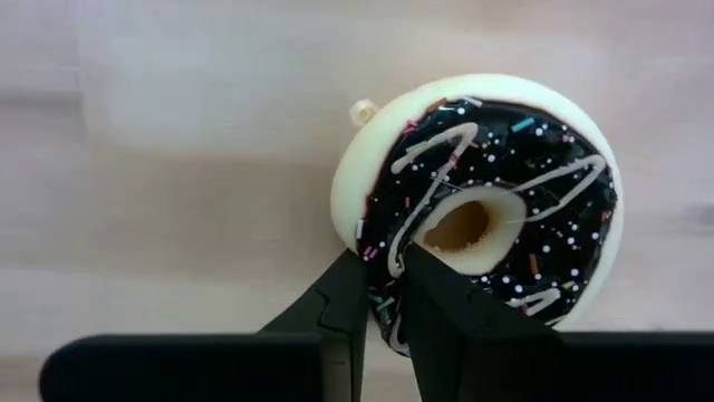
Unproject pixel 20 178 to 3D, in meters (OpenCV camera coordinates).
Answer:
(-0.109, -0.007, 0.117)

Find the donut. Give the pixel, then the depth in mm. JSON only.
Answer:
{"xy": [491, 207], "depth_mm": 100}

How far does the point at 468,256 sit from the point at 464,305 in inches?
1.58

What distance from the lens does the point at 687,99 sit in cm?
11.1

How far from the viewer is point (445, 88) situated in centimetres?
9.1

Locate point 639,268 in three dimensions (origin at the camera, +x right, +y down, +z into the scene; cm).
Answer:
(10.1, 2.5, 12.6)

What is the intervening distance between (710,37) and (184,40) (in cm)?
15.5

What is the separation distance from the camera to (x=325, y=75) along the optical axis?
0.109 m

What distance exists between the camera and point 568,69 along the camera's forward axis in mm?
108

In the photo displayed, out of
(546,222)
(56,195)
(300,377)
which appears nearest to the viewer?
(300,377)

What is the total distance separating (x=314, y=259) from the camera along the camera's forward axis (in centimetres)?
12.5

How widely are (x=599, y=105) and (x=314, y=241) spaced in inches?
3.95

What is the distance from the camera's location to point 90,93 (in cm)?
11.0

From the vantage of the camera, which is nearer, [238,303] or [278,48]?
[278,48]

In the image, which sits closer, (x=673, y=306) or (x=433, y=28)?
(x=433, y=28)

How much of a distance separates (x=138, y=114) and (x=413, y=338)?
10.4 cm

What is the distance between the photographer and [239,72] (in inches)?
4.27

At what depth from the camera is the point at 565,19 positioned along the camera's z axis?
104 millimetres
